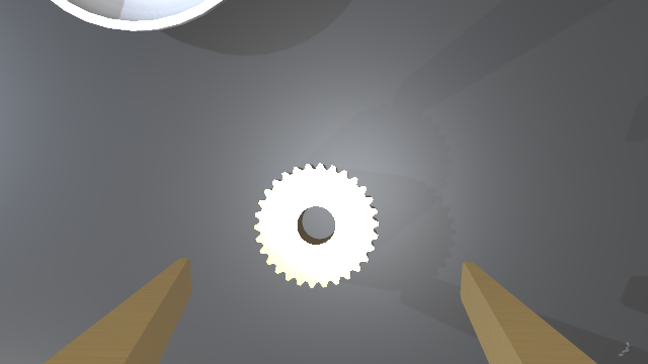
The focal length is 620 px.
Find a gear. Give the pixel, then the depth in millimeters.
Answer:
(305, 248), 195 millimeters

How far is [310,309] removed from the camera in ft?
0.706

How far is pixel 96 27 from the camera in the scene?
21.9 cm

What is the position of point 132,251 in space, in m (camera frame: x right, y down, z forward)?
(-0.068, 0.025, 0.218)

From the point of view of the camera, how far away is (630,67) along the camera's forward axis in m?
0.210

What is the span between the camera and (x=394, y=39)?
0.214 m

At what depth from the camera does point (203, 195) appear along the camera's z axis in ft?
0.712

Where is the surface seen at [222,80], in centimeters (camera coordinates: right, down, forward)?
(-3.6, -3.6, 21.7)

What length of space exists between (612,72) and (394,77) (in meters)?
0.074

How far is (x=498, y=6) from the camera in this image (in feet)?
0.696

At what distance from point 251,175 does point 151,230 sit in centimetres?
4.1

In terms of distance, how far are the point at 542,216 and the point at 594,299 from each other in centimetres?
3.3

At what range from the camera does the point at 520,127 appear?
0.212 meters

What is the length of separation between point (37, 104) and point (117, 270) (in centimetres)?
6.6

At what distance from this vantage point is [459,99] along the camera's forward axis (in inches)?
8.38
